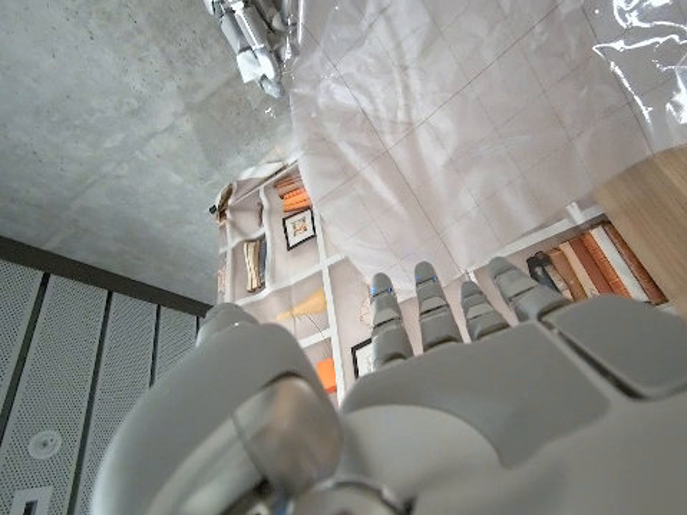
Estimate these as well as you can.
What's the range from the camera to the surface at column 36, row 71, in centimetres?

85.4 centimetres

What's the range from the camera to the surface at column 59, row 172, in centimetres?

106.4 centimetres

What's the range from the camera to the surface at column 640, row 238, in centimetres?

38.9 centimetres

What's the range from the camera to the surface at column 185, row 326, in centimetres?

163.8 centimetres

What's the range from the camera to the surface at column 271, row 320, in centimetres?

78.2 centimetres

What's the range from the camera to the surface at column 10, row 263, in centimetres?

120.3 centimetres

